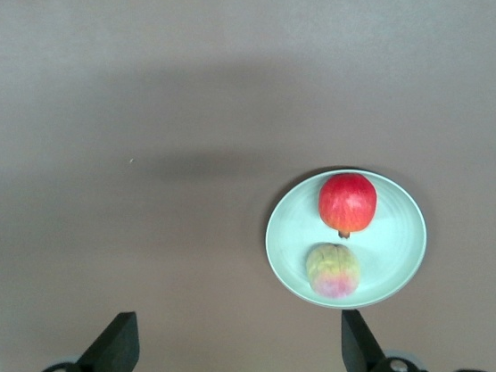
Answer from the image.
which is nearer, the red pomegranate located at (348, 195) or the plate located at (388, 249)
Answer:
red pomegranate
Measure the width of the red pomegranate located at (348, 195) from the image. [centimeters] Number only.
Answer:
7.5
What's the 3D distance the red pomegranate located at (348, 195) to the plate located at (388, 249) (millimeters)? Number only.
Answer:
145
